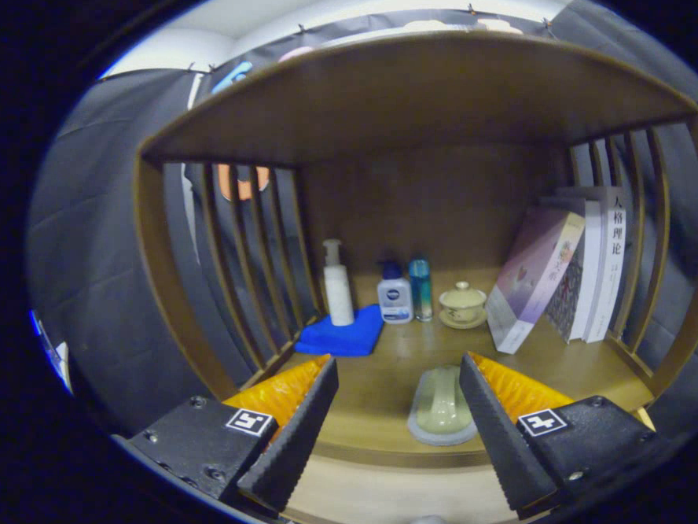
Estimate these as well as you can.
How far from the camera would you say the point at (592, 154) is? Answer in cm. Leave out the unit. -> 21.4
From where this photo was taken, how far away is the blue folded cloth near (342, 337)? Answer in cm. Leave out the unit. -> 41.5
Estimate the distance from the camera to the lidded cream teacup near (461, 303). Answer in cm. Leave out the unit. -> 38.6
Depth of the white pump bottle near (338, 285) from the viewer? Answer in cm. Leave out the unit. -> 47.5
Depth estimate for the point at (409, 192), please. Answer in cm. Leave out the unit. -> 43.2
Which object lies further away from the lens, the point at (487, 348) or the point at (499, 215)? -> point at (499, 215)
Looking at this photo, would you say the point at (513, 273) is nearer to the camera than the point at (400, 423)? -> no
